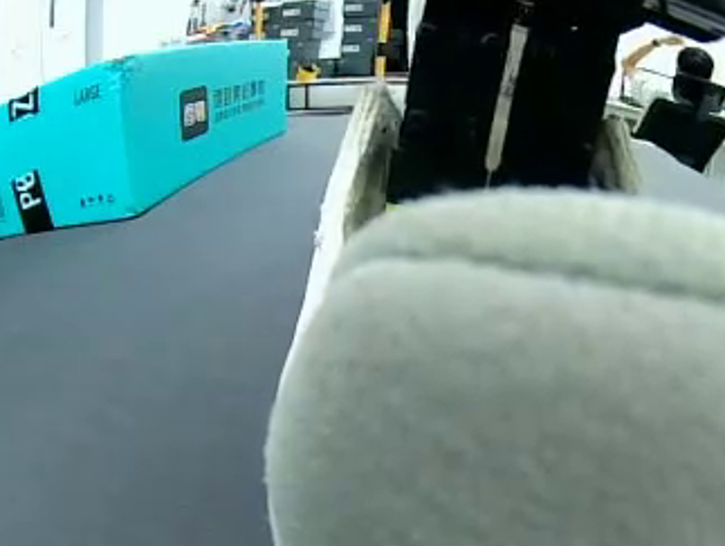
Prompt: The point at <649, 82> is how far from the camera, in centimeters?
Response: 235.2 cm

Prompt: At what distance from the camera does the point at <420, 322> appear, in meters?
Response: 0.044 m

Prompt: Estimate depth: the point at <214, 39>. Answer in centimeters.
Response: 309.3 cm

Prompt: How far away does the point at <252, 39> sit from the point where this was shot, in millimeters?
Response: 2617 mm

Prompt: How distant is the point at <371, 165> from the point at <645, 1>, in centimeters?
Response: 7.8 cm

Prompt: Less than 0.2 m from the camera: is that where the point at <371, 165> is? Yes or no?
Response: yes

